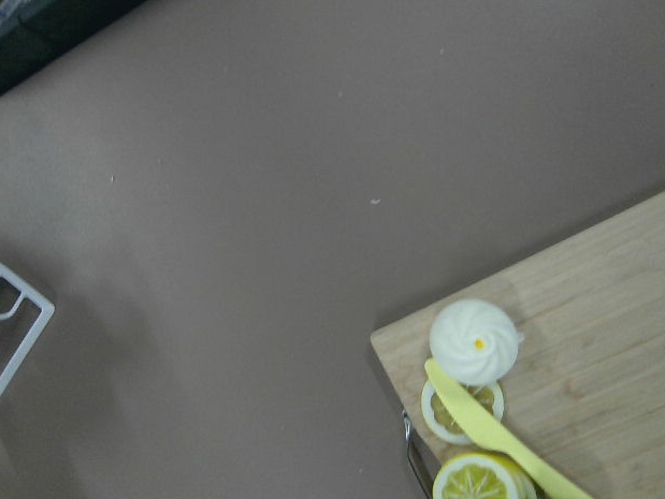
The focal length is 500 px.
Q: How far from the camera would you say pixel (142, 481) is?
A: 14.0 inches
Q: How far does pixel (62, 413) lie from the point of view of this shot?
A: 14.7 inches
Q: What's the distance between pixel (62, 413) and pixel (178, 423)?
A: 3.8 inches
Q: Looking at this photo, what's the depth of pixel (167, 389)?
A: 14.1 inches
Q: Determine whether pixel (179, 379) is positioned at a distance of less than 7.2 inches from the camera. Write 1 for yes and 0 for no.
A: 0
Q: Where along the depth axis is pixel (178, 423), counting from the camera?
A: 14.0 inches
